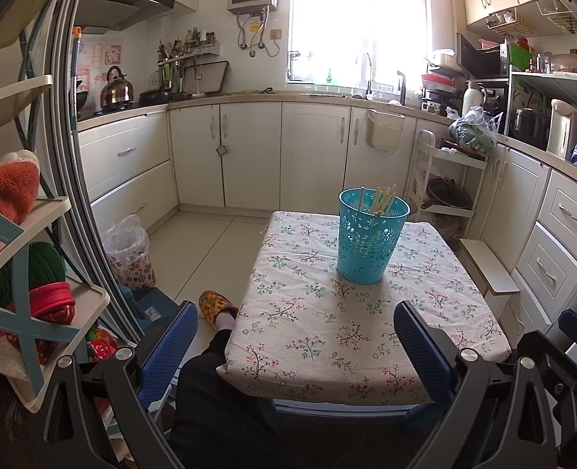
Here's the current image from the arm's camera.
- Distance to the spot at (409,117) exceeds distance to the spot at (354,282) by how much? Use a full sentence.
- Compared with the spot at (354,282), the spot at (409,117) is farther from the lens by 612 mm.
- What depth does the camera see the spot at (190,407) at? Use a full sentence.
- From the lens, the spot at (190,407) is about 247 mm away.
- I need to know if the spot at (402,299) is closer than 700 mm to the camera. (yes/no)
- yes
- Compute the norm of the vector from the spot at (391,53) to the spot at (409,190). Use a full sentence.
- In the real scene, the spot at (391,53) and the spot at (409,190) are separated by 1125 mm, point to point.
- From the viewpoint of this shot, is the spot at (409,190) under 2600 mm away? (yes/no)
- yes
- How far away does the spot at (404,51) sit from the point where this was shot? Use a full sentence.
- In camera coordinates, the spot at (404,51) has a depth of 1297 mm.
- What's the camera's distance to the spot at (391,53)? Use a full sentence.
- Relative to the camera, the spot at (391,53) sits at a depth of 1334 mm.
